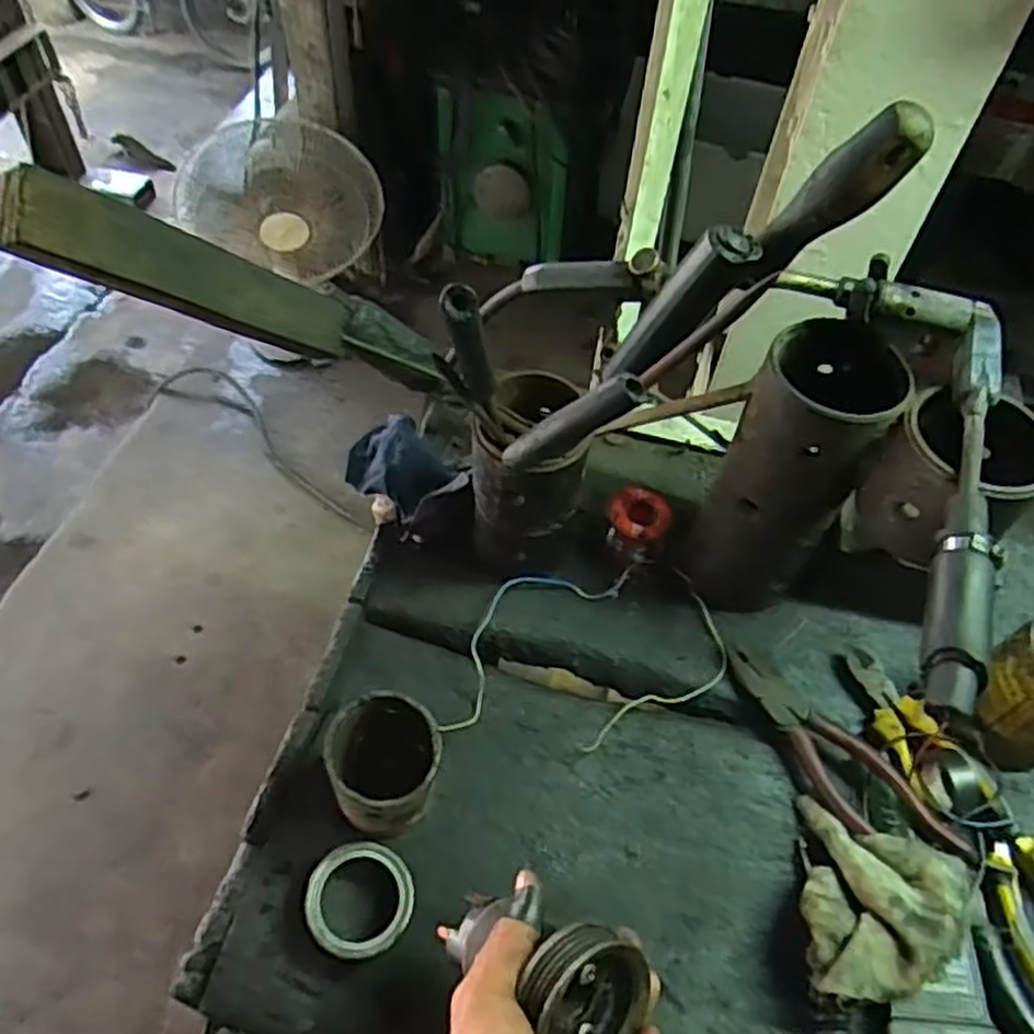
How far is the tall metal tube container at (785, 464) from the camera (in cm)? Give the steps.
Edge pixels: (871, 327), (699, 593)
Real size ≈ 23.2 cm
Apparent size = √((871 − 699)² + (593 − 327)²) = 317 px
Focal length ≈ 810 px
Depth = focal length × real size / apparent size = 810 × 23.2 / 317 = 59.3 cm
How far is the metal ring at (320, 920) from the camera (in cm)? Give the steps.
Edge pixels: (357, 841), (357, 961)
Real size ≈ 7.5 cm
Apparent size = 961 − 841 = 120 px
Depth = focal length × real size / apparent size = 810 × 7.5 / 120 = 50.6 cm
